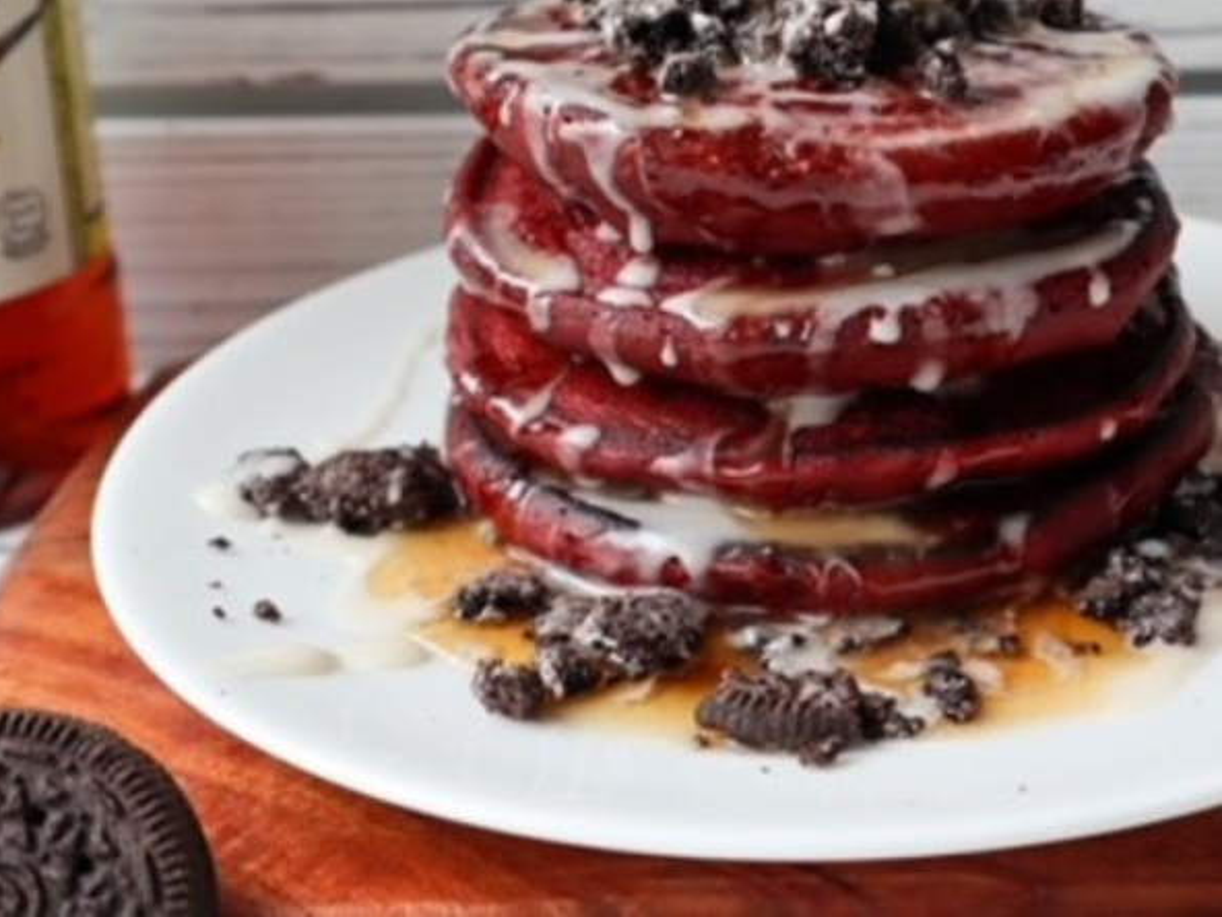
The depth of the top pancake seen at (x=814, y=135) is 40 cm.
Seen from the camera, the red velvet pancake seen at (x=851, y=566) lies at a depth of 41 cm.
The range from the camera to the stack of red velvet pancakes is 40 cm.
The estimated distance from pixel (x=1055, y=81) to the red velvet pancake seen at (x=851, y=566) is 7 cm.
The actual distance between the top pancake seen at (x=814, y=135) and pixel (x=653, y=184) is close to 2 cm.
